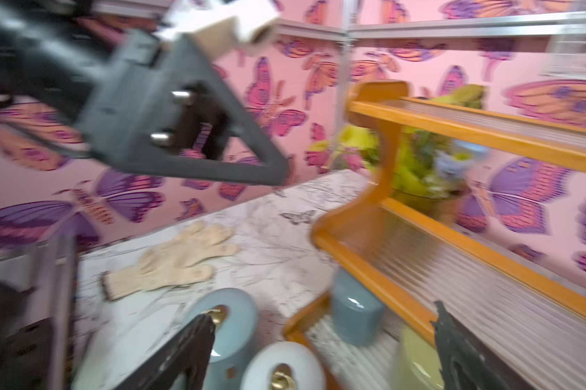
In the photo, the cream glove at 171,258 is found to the left of the gripper.
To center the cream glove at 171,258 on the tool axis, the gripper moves 11.0 in to the left and 7.9 in down.
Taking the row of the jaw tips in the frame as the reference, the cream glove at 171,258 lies above it.
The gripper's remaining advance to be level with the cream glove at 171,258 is 10.6 in.
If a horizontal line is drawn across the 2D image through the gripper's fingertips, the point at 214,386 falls below it.
